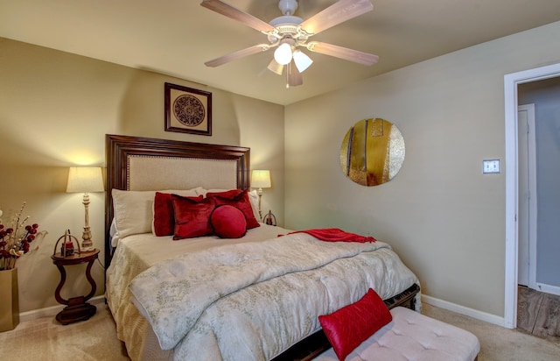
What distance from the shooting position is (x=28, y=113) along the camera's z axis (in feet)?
7.99

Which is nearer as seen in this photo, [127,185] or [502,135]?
[502,135]

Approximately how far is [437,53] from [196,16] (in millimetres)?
2254

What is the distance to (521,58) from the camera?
227cm

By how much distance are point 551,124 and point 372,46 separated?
248 centimetres

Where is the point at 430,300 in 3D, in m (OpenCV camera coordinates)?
(1.56, 1.24, 2.74)

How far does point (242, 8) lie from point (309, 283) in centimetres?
190

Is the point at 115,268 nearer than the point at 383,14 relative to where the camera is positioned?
No

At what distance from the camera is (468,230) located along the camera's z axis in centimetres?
253

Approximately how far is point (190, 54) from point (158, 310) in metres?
2.35

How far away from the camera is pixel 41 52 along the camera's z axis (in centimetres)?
248

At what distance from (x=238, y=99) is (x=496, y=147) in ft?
10.1

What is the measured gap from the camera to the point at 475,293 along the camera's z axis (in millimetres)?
2479

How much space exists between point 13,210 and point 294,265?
103 inches

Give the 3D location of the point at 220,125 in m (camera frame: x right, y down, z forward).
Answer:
(-0.82, -0.76, 3.70)

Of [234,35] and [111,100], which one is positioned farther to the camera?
[111,100]

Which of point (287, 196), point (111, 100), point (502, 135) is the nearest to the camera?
point (502, 135)

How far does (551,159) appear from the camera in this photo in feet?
10.2

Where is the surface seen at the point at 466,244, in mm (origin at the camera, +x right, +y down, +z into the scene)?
(1783, 614, 2541)

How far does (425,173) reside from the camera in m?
2.80

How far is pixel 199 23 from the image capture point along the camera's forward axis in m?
2.08

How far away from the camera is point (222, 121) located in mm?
3719

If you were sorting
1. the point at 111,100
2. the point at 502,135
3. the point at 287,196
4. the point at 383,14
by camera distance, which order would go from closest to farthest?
the point at 383,14 < the point at 502,135 < the point at 111,100 < the point at 287,196
